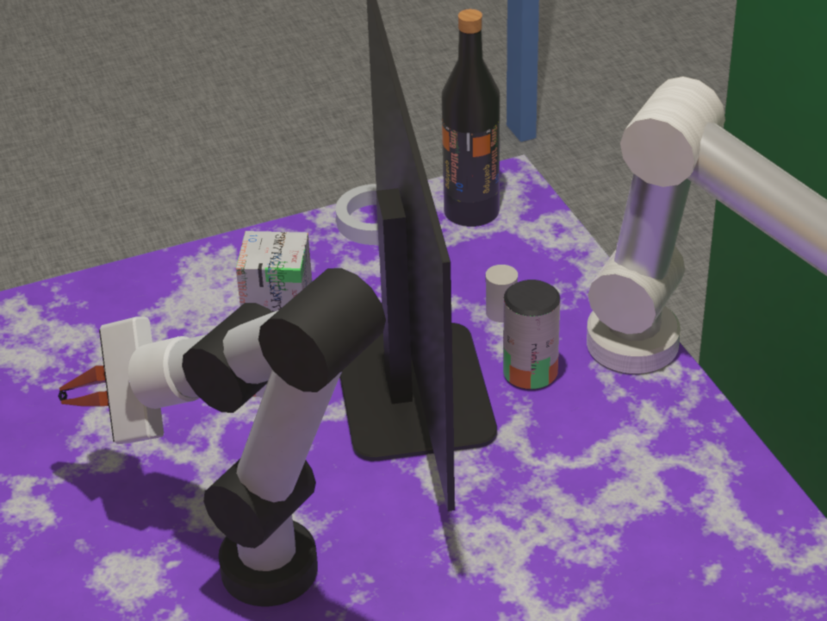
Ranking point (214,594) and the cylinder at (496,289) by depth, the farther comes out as the cylinder at (496,289).
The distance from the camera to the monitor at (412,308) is 190 cm.
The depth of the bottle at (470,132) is 219 cm.
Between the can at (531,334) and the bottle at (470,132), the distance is 34 cm.
